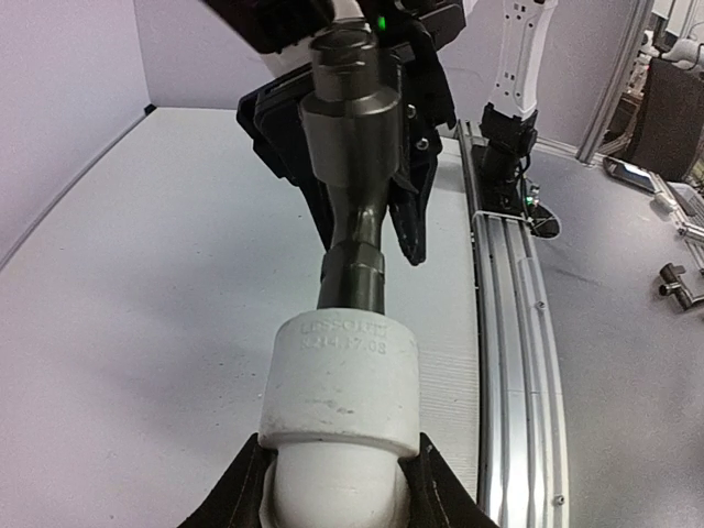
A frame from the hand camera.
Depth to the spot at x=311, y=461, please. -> 6.5 centimetres
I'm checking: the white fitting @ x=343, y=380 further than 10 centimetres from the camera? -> no
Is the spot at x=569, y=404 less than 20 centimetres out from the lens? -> no
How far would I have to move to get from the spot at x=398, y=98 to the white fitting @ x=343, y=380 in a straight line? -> 7.9 centimetres
